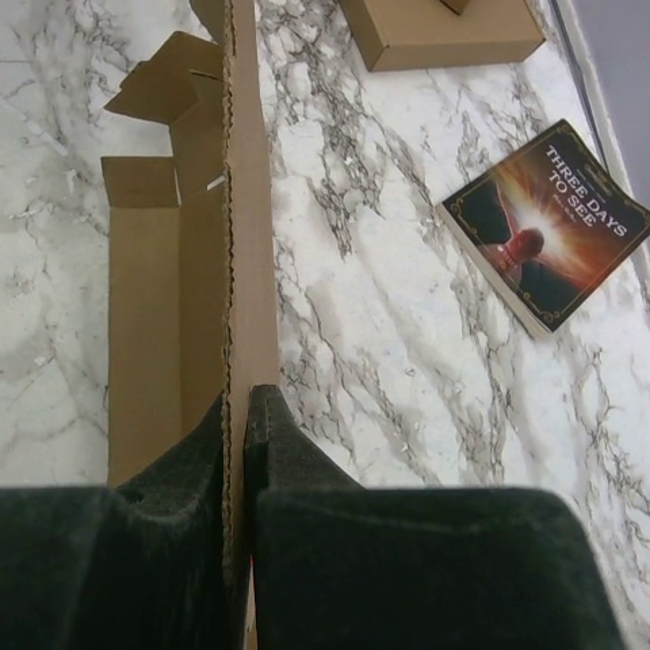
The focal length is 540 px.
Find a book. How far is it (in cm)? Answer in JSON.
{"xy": [545, 222], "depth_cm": 49.0}
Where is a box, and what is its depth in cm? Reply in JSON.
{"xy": [400, 34], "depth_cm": 46.7}
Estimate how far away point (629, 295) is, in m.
0.517
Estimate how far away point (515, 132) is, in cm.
52.9
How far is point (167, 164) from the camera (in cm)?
35.0
